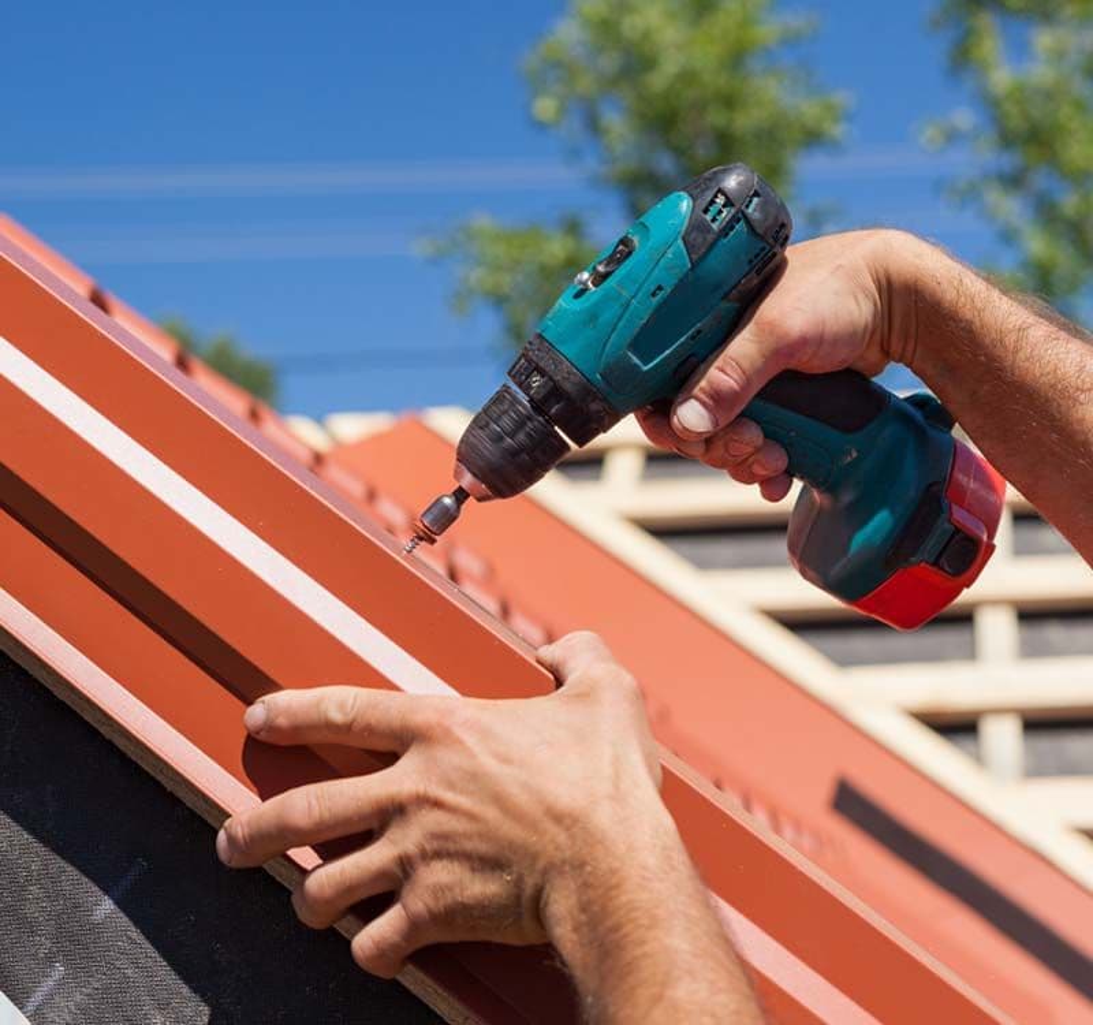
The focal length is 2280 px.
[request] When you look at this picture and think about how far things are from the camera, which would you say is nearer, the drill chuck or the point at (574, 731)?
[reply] The point at (574, 731).
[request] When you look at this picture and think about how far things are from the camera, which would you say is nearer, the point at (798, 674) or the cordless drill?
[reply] The cordless drill.
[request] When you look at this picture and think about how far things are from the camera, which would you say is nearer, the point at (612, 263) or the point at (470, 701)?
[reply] The point at (470, 701).
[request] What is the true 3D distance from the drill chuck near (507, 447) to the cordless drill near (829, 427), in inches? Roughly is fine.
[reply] Approximately 6 in.
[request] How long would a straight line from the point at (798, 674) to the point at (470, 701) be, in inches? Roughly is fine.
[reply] Approximately 23 in.
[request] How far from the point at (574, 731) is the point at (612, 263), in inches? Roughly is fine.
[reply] Approximately 10 in.
